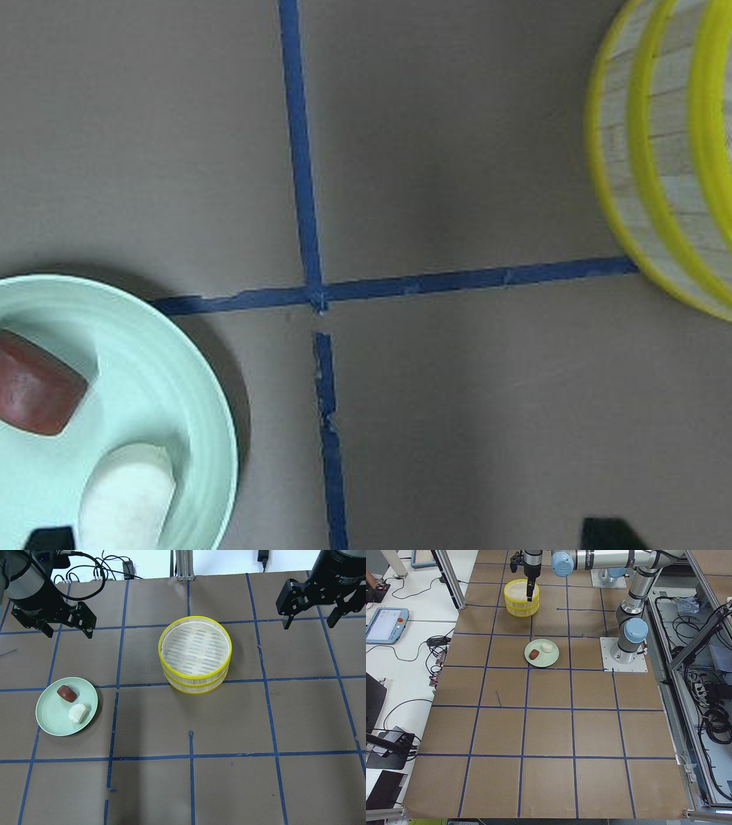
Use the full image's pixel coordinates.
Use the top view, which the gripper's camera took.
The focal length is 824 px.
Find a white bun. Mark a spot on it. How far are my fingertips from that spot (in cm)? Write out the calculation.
Where the fingertips would meet: at (322, 547), depth ≈ 16.0 cm
White bun: at (127, 504), depth ≈ 42.0 cm
Ahead = object depth - fingertip depth = 42.0 - 16.0 = 26.0 cm
Right of the fingertips ≈ -8.0 cm
Down from the fingertips ≈ 7.2 cm
Distance = √(ahead² + right² + down²) = √(26.0² + (-8.0)² + 7.2²) = 28.1 cm
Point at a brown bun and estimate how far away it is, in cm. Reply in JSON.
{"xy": [20, 381], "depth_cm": 41.5}
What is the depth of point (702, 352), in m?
0.455
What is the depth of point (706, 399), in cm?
45.6
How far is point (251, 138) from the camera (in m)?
0.451
